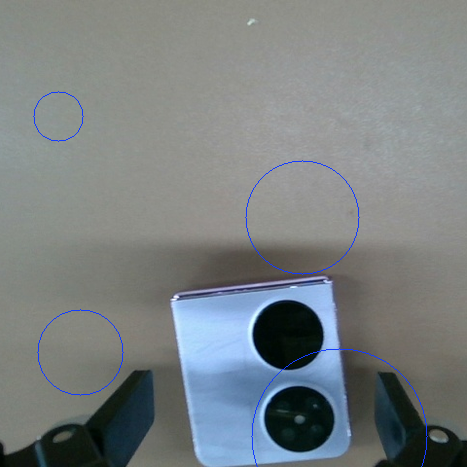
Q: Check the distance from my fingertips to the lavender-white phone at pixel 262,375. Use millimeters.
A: ~7 mm.
